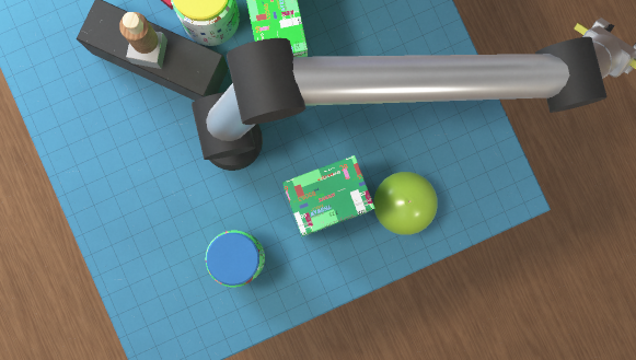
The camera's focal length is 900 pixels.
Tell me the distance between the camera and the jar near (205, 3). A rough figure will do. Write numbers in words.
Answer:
forty-two inches
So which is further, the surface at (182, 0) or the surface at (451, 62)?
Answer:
the surface at (182, 0)
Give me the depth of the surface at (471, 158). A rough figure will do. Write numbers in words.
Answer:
forty-eight inches
